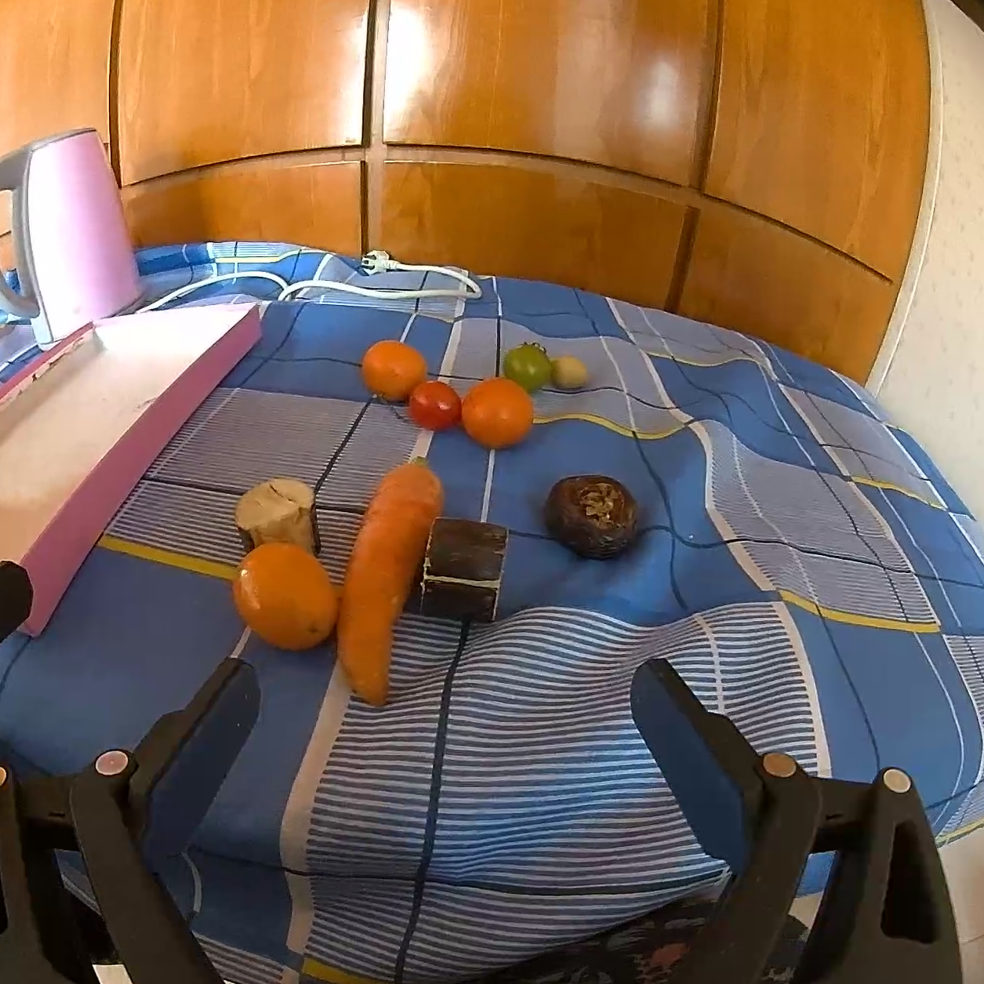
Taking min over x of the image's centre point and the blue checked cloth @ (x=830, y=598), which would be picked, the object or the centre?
the centre
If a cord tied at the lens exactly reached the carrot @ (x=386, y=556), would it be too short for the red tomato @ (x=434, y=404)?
yes
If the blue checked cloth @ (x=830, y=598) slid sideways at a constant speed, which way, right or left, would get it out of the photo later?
left
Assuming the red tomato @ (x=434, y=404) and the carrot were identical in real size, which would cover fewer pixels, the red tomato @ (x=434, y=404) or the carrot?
the red tomato
